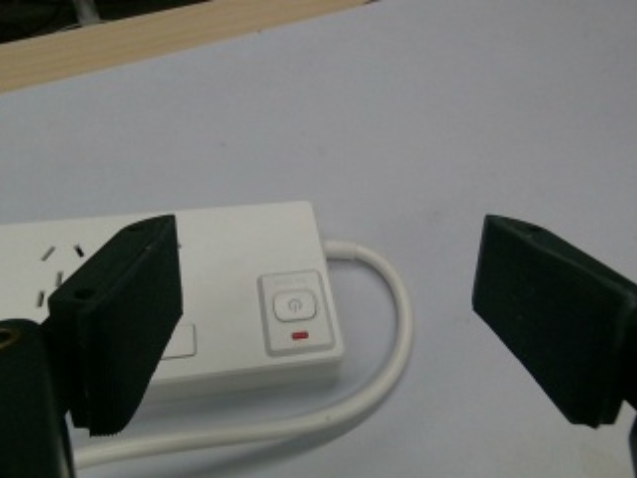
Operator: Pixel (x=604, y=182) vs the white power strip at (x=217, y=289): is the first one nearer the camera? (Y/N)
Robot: N
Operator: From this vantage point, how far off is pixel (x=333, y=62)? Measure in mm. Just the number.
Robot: 336
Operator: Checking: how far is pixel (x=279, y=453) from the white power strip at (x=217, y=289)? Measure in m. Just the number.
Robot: 0.073
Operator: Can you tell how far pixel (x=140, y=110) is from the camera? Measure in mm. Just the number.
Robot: 288
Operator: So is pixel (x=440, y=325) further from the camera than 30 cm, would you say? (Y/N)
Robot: N
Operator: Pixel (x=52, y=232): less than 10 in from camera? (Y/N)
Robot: Y
